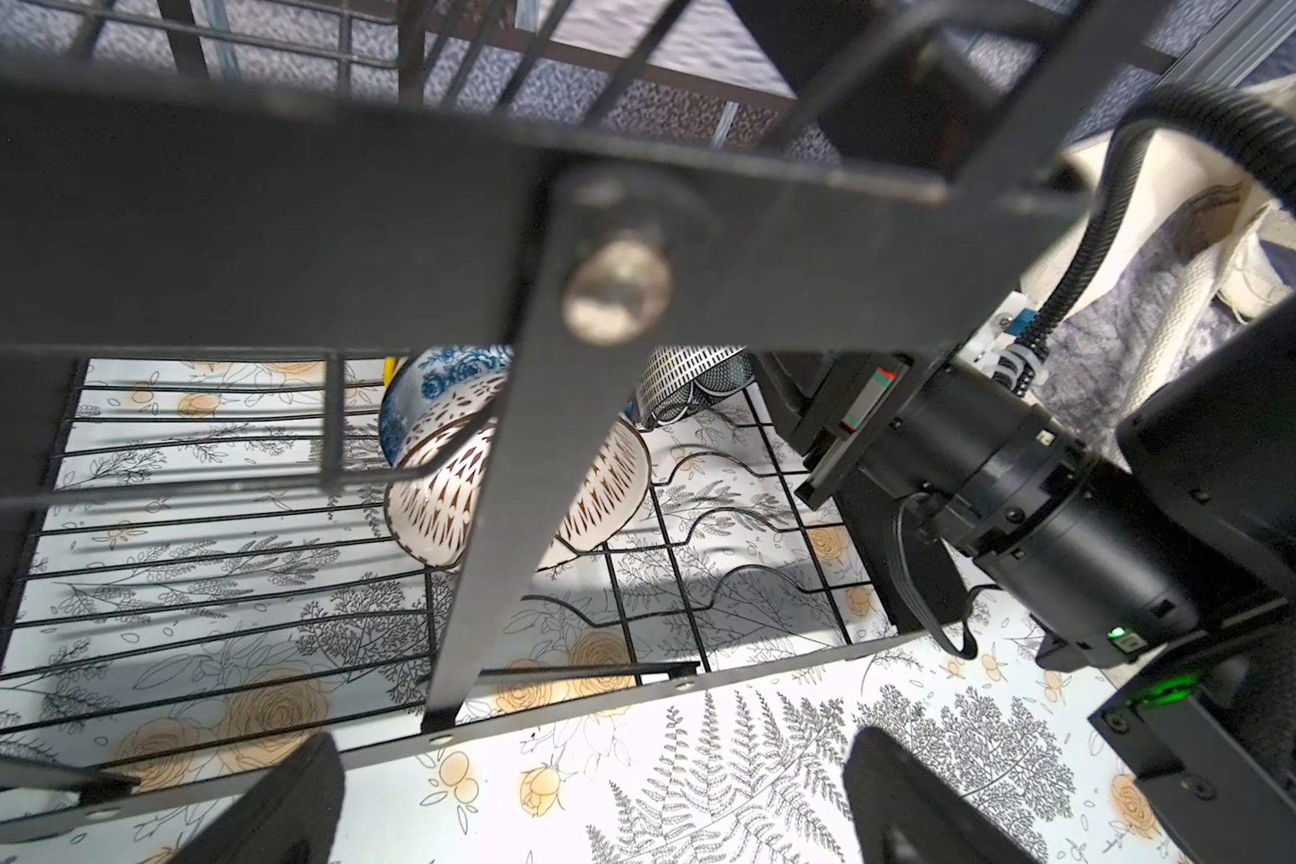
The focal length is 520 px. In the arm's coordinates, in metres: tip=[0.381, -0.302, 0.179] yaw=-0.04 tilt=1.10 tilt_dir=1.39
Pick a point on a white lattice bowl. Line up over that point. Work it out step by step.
White lattice bowl: pixel (430, 508)
Going straight down, the gripper lands at: (487, 805)
Offset right in the image ≈ -0.043 m
Offset up in the image ≈ 0.100 m
Image right, in the arm's axes = (cos(yaw), sin(yaw)) = (cos(-0.04), sin(-0.04)) = (0.999, -0.040)
Image up, in the arm's axes = (-sin(yaw), cos(yaw)) = (0.040, 0.999)
Move = offset right * image right + offset up * image up = -0.043 * (0.999, -0.040) + 0.100 * (0.040, 0.999) = (-0.039, 0.102) m
New position = tip + move = (0.381, -0.302) + (-0.039, 0.102) = (0.342, -0.200) m
Length of the move = sqrt((-0.039)^2 + 0.102^2) = 0.109 m
Lined up before the move (within 0.02 m)? 0.109 >= 0.02, so no
